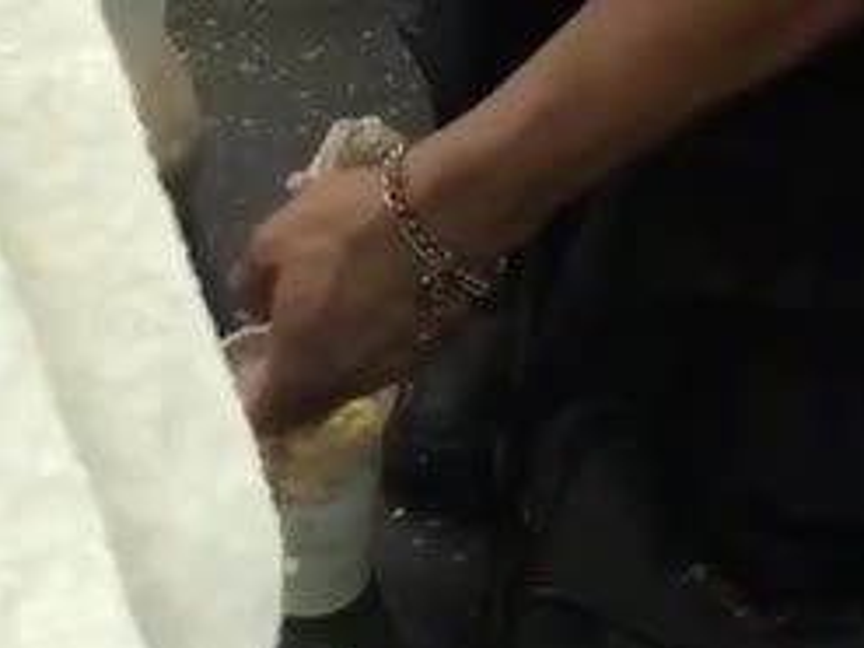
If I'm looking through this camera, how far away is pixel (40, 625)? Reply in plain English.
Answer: That's 1.20 m.
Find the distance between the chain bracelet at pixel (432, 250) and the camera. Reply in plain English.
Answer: 1.81 m or so.
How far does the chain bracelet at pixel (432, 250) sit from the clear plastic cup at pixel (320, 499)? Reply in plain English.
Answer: Around 0.28 m, point to point.
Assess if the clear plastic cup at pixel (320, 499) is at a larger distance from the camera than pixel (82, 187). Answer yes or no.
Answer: yes
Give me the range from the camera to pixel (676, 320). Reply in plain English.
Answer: It's about 1.78 m away.
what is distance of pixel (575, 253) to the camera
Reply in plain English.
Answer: 1.83 m.
